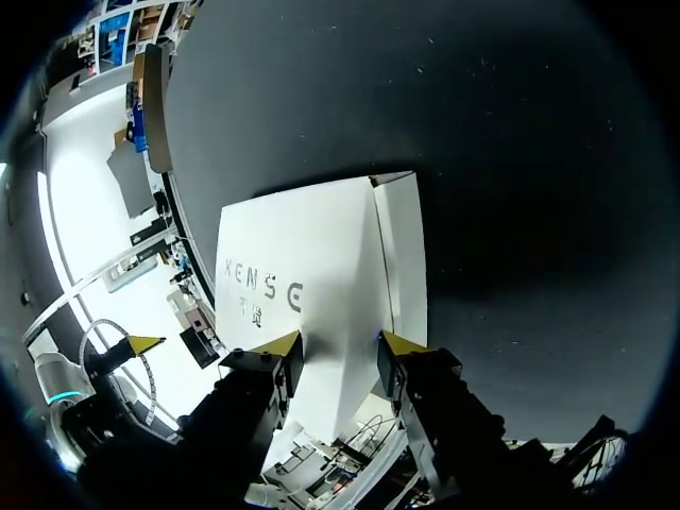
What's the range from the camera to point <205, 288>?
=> around 1171 millimeters
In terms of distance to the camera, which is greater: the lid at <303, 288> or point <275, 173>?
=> point <275, 173>
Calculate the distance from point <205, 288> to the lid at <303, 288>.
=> around 1340 millimeters
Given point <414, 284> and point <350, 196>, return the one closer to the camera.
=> point <350, 196>
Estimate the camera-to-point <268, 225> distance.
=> around 143 millimeters
